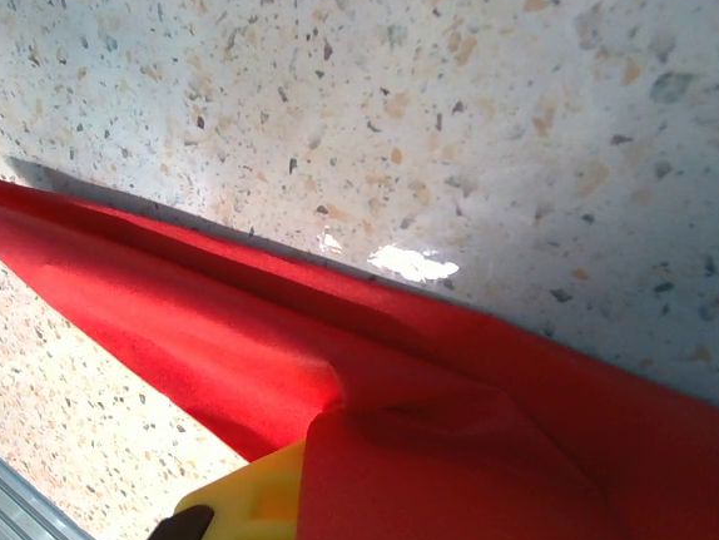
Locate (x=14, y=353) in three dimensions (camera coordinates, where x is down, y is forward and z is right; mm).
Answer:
(30, 173, -123)

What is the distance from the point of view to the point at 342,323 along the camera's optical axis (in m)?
0.08

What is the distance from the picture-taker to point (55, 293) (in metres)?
0.11

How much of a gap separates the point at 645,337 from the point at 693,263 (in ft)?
0.04

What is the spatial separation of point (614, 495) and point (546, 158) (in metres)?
0.05

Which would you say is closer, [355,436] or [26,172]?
[355,436]

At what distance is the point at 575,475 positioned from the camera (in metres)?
0.07

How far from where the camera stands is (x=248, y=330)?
0.09 meters

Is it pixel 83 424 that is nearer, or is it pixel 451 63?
pixel 451 63

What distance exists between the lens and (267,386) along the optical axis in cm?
9.4

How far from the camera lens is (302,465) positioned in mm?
73

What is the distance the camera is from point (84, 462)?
0.17m

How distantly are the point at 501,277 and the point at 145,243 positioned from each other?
7.4cm

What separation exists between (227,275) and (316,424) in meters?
0.03

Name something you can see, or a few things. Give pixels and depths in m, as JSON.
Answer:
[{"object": "paper", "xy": [208, 328], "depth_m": 0.092}]

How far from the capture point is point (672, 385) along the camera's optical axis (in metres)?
0.06

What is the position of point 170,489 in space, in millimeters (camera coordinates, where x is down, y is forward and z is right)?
(64, 143, -55)

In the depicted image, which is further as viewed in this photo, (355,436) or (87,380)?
(87,380)
